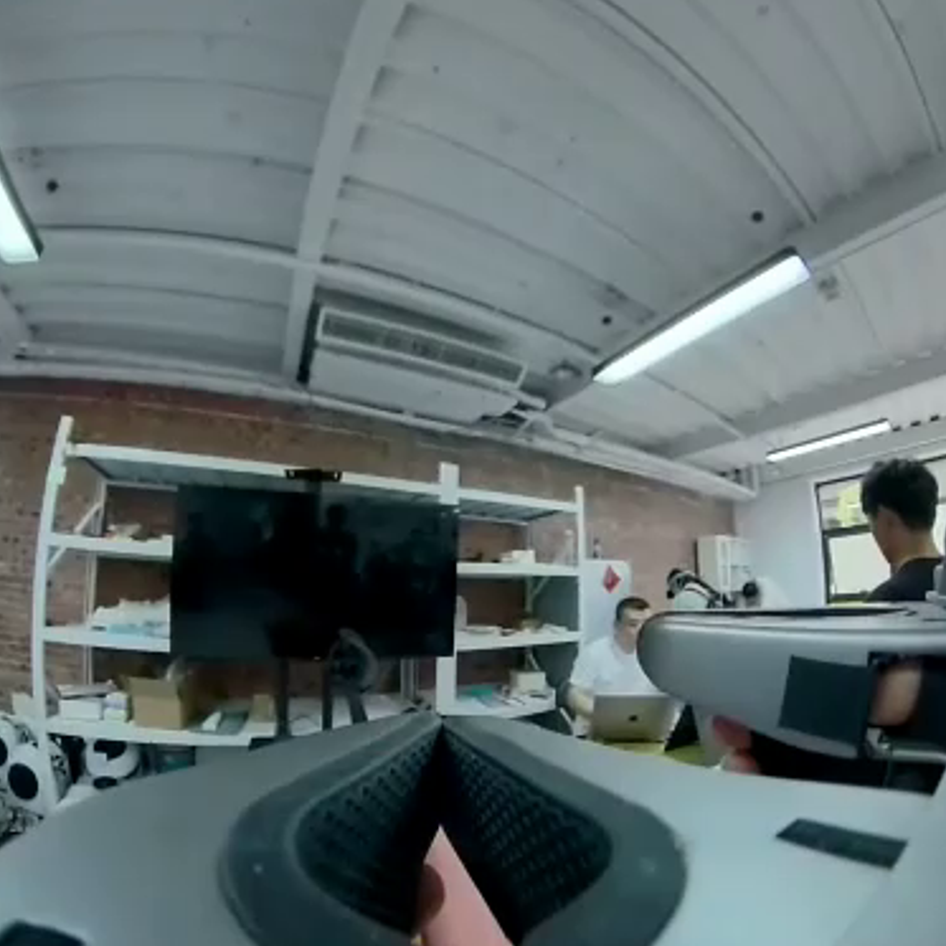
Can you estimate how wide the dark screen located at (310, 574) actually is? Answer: 0.74 m
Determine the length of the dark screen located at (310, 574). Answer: 1.20 m
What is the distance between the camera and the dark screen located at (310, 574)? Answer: 1.53 m
